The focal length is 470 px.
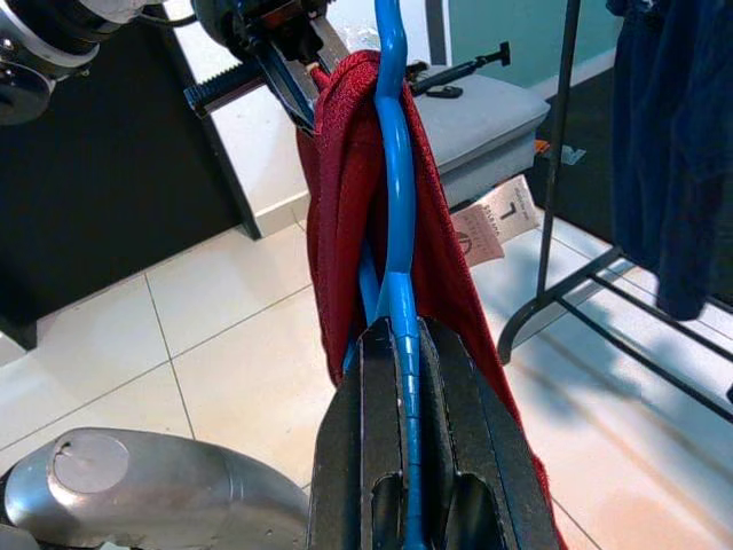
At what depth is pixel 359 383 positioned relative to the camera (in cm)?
7.9

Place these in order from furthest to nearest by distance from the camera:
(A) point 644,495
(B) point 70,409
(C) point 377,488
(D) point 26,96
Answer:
1. (B) point 70,409
2. (A) point 644,495
3. (D) point 26,96
4. (C) point 377,488

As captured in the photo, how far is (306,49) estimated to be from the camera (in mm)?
175

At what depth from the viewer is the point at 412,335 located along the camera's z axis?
0.090m

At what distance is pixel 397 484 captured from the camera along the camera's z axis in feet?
0.208

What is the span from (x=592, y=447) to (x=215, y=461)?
77.3cm

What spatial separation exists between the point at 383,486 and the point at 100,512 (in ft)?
1.114

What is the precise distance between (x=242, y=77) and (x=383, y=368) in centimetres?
16.6

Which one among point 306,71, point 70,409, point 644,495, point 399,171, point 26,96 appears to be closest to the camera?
point 399,171

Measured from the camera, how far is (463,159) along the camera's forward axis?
1.046 meters

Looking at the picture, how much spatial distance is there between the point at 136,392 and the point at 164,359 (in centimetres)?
10.7

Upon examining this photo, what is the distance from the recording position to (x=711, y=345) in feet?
3.011

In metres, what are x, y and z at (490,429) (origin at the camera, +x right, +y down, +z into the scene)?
(0.020, 0.026, 0.072)

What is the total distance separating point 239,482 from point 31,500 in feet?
0.486

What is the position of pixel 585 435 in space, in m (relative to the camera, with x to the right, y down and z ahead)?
(0.439, 0.335, 0.895)

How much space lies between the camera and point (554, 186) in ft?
2.351

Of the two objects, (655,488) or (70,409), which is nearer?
(655,488)

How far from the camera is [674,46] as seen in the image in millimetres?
531

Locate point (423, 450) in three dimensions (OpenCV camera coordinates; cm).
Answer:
(1.0, 3.1, 7.6)

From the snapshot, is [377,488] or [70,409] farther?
[70,409]

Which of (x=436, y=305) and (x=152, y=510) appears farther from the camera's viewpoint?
(x=152, y=510)

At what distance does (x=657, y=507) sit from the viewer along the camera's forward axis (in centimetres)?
79.2

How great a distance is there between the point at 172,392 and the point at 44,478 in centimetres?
88.4
